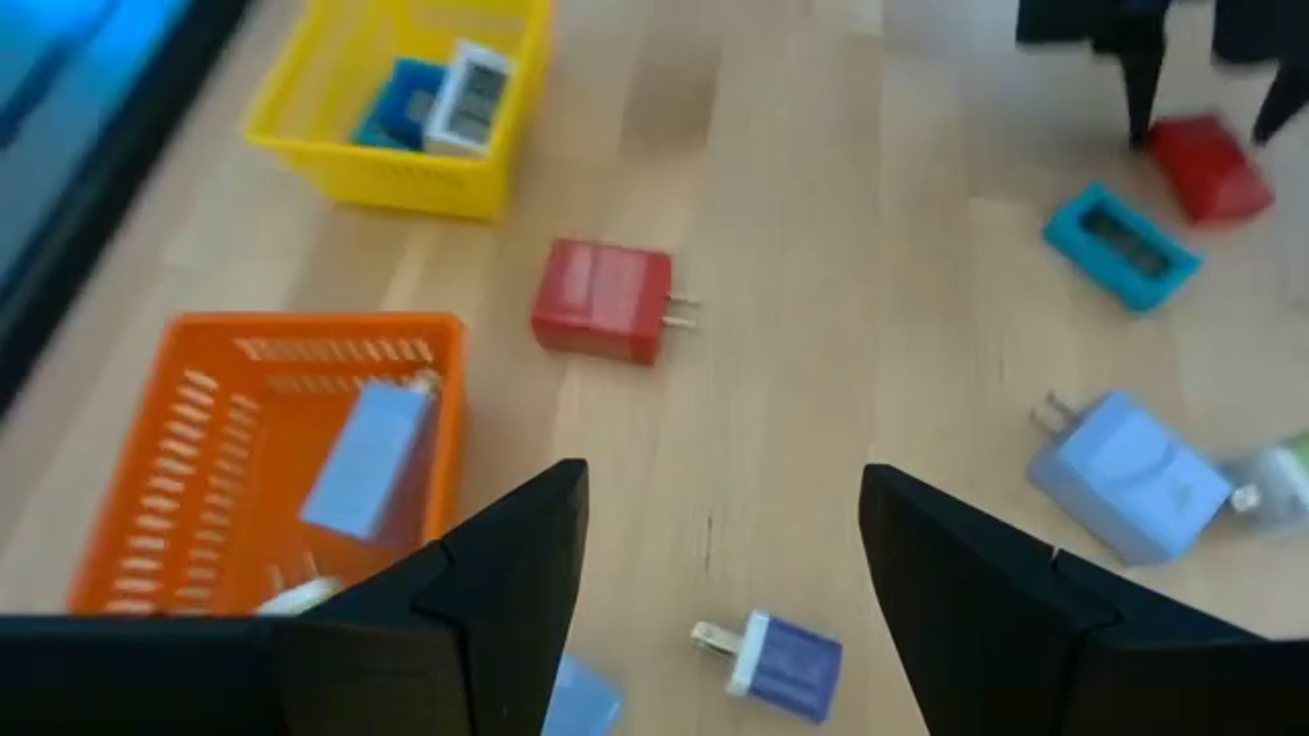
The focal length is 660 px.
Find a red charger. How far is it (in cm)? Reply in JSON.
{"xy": [602, 317], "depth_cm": 28.5}
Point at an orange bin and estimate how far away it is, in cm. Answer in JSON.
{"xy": [201, 544], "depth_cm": 25.1}
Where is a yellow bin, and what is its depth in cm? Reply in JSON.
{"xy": [356, 33], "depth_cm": 35.3}
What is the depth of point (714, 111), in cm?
37.1
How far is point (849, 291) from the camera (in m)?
0.322
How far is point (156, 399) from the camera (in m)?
0.237
